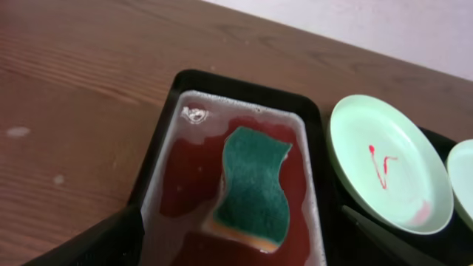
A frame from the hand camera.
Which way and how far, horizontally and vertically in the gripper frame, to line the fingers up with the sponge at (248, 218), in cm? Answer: Right 1.0 cm, down 9.0 cm.
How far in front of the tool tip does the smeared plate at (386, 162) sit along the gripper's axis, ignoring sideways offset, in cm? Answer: Approximately 19.6 cm.
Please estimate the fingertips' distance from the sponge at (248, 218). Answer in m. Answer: Approximately 0.126 m.
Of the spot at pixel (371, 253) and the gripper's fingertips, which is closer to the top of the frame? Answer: The gripper's fingertips.
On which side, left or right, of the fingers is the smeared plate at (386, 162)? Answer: Right.
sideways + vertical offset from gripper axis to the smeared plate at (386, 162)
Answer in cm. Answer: Right 19.6 cm, down 10.0 cm.
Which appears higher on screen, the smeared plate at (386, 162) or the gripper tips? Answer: The smeared plate at (386, 162).
